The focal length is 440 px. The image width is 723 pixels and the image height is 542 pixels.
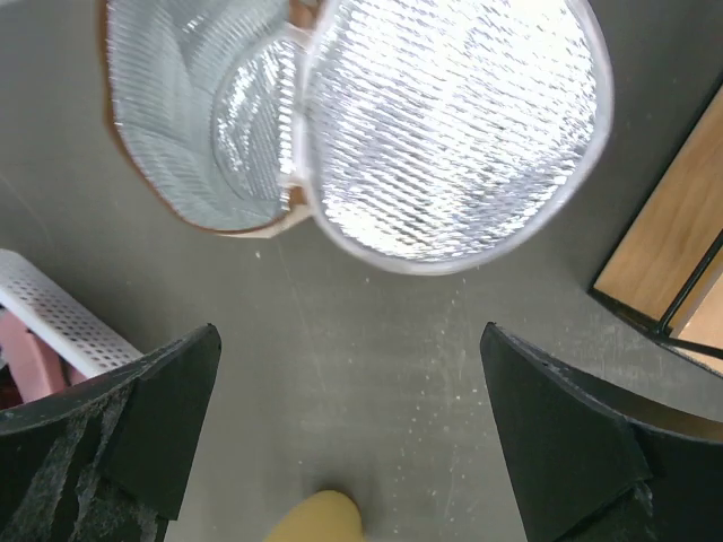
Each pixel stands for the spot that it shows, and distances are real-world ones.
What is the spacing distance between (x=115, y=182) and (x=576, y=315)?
0.48m

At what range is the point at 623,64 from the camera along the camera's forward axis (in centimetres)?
32.5

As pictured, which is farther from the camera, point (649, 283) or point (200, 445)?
point (200, 445)

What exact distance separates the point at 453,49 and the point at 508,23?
2.7 cm

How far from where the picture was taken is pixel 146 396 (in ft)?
0.32

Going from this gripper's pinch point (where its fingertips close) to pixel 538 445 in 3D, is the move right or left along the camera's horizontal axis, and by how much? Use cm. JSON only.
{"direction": "right", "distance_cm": 4.6}

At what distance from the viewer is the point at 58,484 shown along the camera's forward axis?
70mm

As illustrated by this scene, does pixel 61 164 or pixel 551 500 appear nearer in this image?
pixel 551 500

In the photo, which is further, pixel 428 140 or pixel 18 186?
pixel 18 186

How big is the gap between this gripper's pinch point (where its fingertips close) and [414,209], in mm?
108

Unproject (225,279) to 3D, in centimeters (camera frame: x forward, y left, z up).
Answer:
(44.9, 13.8, -0.5)

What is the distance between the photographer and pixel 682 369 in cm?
33.1

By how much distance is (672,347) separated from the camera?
0.19m

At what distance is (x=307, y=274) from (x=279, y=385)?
4.59 inches

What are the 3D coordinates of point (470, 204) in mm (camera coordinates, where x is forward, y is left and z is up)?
(227, -56, 36)

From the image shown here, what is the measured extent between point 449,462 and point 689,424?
13.90 inches

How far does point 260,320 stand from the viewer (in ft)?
1.45

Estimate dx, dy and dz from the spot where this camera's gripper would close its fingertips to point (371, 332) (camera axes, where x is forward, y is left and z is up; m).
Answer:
(0.257, -0.013, -0.033)

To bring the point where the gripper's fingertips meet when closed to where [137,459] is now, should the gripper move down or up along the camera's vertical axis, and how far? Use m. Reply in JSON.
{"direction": "down", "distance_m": 0.019}

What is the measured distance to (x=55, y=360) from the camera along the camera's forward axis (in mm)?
418

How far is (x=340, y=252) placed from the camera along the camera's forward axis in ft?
1.34

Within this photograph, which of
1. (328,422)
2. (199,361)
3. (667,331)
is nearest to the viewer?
(199,361)

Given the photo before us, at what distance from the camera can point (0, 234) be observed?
1.786 feet

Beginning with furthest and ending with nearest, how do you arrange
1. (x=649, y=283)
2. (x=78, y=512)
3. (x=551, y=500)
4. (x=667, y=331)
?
(x=649, y=283) → (x=667, y=331) → (x=551, y=500) → (x=78, y=512)

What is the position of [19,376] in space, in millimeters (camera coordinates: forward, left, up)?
(464, 362, -108)

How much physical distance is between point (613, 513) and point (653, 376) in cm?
32.3

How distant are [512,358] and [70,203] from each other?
546 mm
